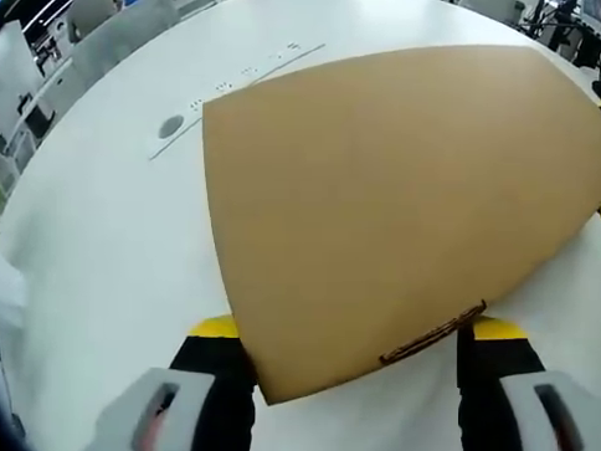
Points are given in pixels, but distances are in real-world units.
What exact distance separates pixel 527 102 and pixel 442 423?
23.0cm

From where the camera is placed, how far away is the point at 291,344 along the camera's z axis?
0.08 meters

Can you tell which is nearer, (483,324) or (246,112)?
(483,324)

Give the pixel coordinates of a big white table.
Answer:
(103, 236)

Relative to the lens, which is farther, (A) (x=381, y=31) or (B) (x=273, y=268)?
(A) (x=381, y=31)

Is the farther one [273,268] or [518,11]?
[518,11]

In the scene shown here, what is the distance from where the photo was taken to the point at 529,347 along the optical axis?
0.191ft

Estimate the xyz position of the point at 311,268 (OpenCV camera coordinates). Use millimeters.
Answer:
(4, 15, 94)

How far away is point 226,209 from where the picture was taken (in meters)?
0.11

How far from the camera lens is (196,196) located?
0.786 feet

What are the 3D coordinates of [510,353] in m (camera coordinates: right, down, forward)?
(0.067, 0.046, 0.059)

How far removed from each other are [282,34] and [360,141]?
40.6 centimetres

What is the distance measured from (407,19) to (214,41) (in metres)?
0.40

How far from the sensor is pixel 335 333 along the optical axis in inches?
3.24

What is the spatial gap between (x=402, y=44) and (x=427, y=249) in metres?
0.38

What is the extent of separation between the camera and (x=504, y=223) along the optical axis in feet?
0.29

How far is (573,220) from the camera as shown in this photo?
80mm

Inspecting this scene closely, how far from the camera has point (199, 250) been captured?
0.21 meters
